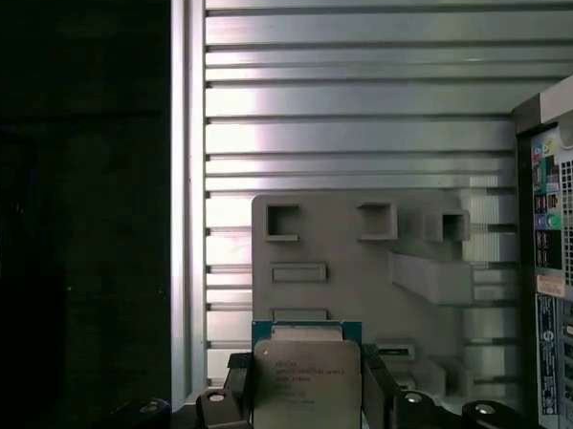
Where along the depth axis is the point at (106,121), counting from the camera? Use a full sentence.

The point at (106,121) appears at a camera distance of 124.8 cm.

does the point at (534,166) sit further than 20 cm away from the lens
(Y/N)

Y

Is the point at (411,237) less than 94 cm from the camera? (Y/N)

Y

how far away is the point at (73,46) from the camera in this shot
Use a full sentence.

The distance between the lens and the point at (73,46) is 126.7 cm.

